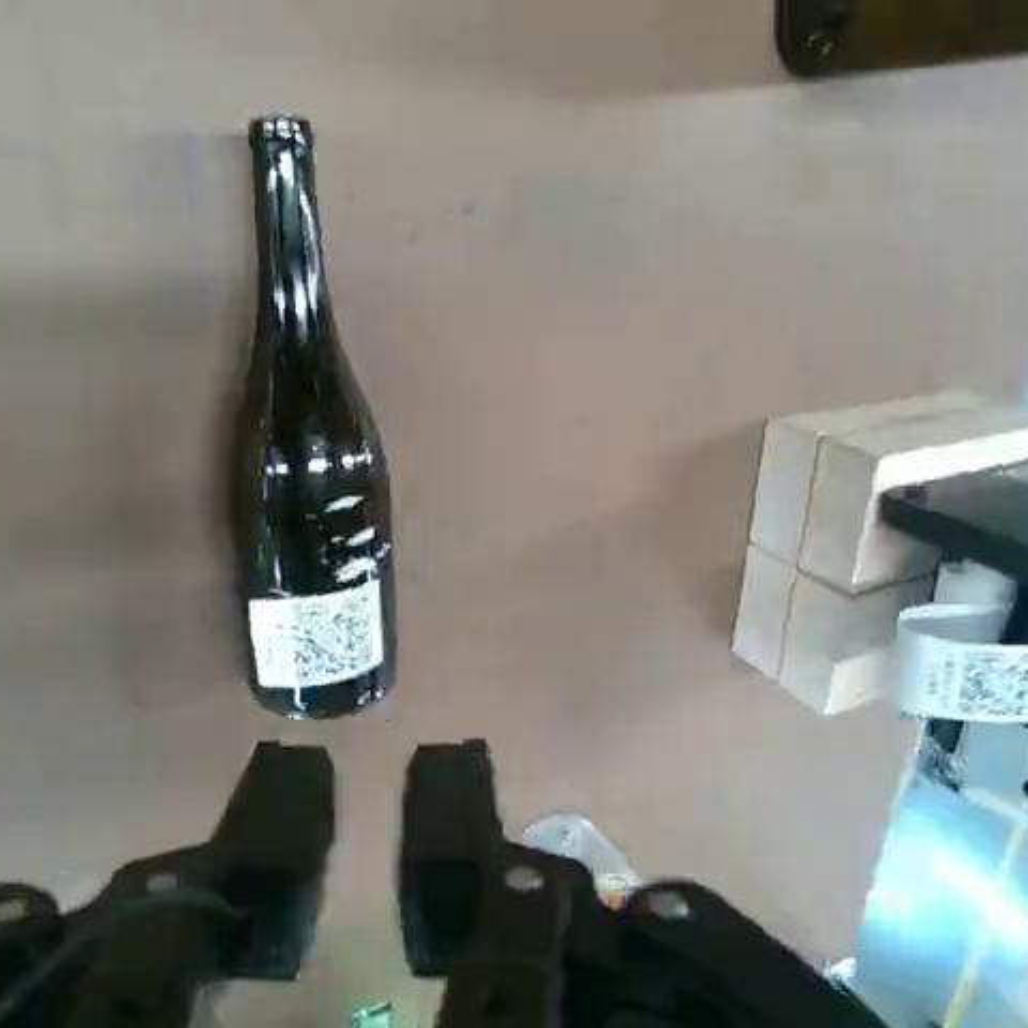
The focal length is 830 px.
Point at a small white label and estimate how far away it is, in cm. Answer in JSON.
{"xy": [315, 641], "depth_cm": 41.7}
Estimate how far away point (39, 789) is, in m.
0.481
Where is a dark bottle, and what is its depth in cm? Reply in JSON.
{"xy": [311, 515], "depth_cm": 40.0}
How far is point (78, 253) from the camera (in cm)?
39.0
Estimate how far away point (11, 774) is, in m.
0.471
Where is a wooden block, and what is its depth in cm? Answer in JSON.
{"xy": [904, 568], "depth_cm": 56.5}
